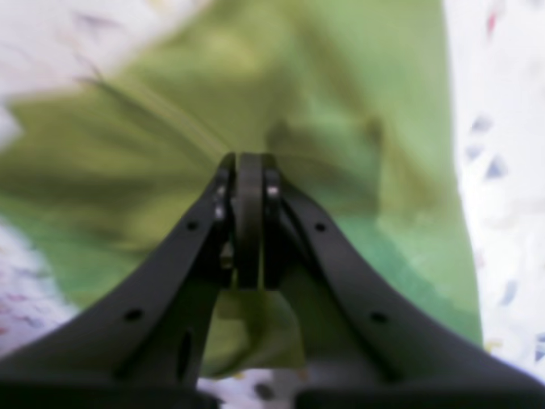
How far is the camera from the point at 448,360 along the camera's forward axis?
0.168ft

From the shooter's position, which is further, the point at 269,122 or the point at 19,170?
the point at 19,170

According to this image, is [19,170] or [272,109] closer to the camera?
[272,109]

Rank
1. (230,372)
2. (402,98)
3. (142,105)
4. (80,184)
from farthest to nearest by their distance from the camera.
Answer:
(230,372), (80,184), (142,105), (402,98)

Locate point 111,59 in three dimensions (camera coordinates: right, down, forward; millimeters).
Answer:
(-84, -76, 157)

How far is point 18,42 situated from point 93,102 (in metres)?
0.06

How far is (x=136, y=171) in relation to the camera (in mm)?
162

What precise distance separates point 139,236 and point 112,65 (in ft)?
0.30

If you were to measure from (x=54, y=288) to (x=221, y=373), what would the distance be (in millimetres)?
143

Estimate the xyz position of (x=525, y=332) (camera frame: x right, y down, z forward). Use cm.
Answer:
(12.6, 6.4, 16.1)

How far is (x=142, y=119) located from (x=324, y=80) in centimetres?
8.8

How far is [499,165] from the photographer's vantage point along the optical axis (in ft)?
0.46

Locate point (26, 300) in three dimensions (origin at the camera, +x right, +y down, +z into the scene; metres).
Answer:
(-0.201, 0.078, 0.242)

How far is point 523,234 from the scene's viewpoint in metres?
0.15

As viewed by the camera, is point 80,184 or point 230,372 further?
point 230,372

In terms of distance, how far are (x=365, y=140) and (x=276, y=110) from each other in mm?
40

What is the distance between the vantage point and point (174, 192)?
0.16 meters

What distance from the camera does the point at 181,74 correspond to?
0.14 m

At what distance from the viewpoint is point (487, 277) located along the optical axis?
15.6 centimetres

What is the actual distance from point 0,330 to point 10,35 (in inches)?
9.87

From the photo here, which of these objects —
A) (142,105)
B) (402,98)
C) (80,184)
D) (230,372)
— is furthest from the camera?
(230,372)

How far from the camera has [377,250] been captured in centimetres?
14.9

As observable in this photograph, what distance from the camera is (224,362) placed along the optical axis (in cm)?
19.9
